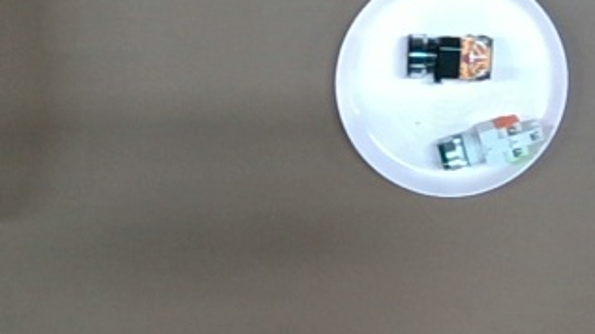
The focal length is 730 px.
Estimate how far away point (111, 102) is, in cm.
62.2
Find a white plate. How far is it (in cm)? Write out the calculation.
Position in the image: (396, 119)
Endpoints: (336, 82), (567, 82)
Size in pixels = 567 - 336 = 231 px
Real size: about 18.6 cm
Distance from the camera = focal length * real size / size in pixels = 730 * 18.6 / 231 = 58.8 cm
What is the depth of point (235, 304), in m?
0.655
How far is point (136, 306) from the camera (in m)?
0.661
